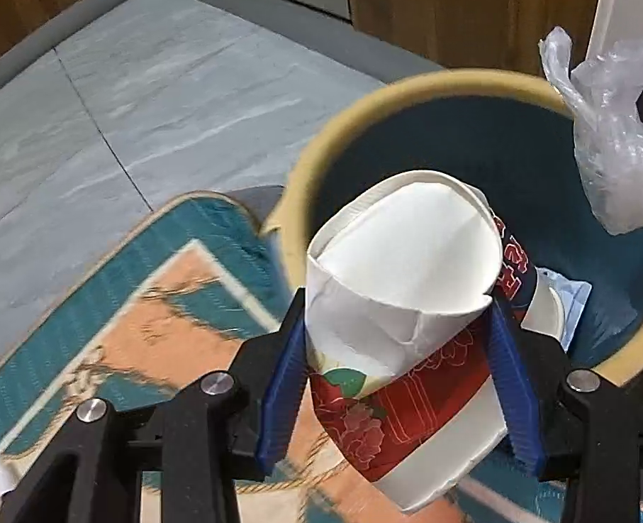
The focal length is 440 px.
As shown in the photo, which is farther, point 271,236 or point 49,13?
point 49,13

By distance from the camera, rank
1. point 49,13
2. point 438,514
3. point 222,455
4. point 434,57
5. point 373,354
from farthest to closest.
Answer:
point 49,13 > point 434,57 > point 438,514 > point 373,354 > point 222,455

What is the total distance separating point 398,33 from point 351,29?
122 mm

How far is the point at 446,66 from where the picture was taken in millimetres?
558

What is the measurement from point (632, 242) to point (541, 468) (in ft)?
0.87

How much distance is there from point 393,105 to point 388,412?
251 millimetres

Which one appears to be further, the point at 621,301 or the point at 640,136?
the point at 621,301

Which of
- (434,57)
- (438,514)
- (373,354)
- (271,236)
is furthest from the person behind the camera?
(434,57)

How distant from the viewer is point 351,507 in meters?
0.20

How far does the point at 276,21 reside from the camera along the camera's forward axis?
84.6 centimetres

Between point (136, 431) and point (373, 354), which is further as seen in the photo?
point (373, 354)

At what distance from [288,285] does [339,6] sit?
59.4 cm

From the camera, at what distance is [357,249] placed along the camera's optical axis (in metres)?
0.11

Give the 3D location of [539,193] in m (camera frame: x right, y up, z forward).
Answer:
(0.188, 0.056, 0.340)

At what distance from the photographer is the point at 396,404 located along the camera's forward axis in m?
0.11

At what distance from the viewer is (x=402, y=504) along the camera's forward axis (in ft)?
0.36

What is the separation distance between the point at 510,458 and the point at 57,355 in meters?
0.30

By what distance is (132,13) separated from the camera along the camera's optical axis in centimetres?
115.5

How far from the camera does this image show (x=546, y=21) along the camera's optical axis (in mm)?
379

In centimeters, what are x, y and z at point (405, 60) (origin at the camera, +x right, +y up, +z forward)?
(12.6, 31.4, 62.6)

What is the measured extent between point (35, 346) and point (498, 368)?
325 millimetres

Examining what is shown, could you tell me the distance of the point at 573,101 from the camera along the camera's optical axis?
0.14 m

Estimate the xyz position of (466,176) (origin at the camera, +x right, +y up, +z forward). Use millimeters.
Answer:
(126, 73, 359)
